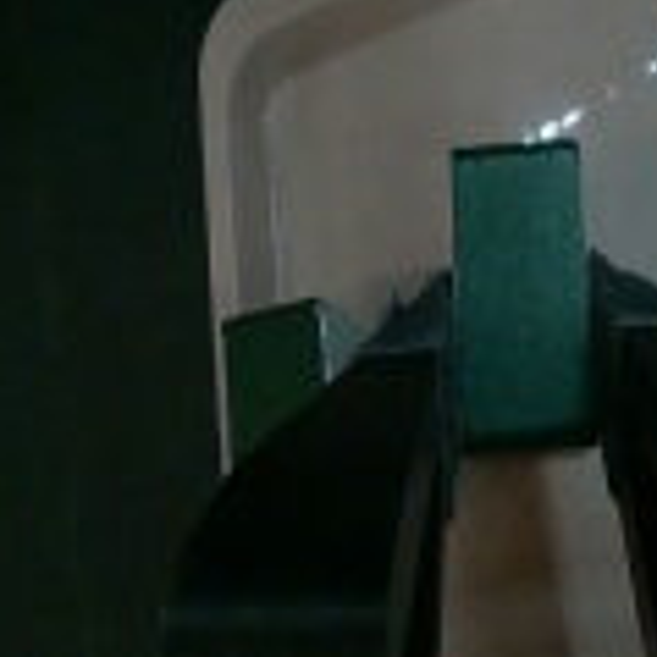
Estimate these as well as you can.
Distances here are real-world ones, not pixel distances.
**Length of the straight line joining point column 483, row 80 and point column 328, row 63? No need to be exact. Don't use digits.**
Four centimetres.

**Length of the straight line joining point column 372, row 96 and point column 57, row 41? No need to be exact. Don't use digits.**
Nine centimetres.

**Length of the straight line joining point column 41, row 317 and point column 207, row 648? No need to be exact. Don't use digits.**
Sixteen centimetres.

**distance camera point column 207, row 648
No need to be exact. Don't use digits.**
Eight centimetres.

**Quick one: depth of point column 483, row 80? No need to be exact. Don't use digits.**
Twenty centimetres.

**distance camera point column 372, row 96
No need to be exact. Don't use digits.**
Twenty-one centimetres.

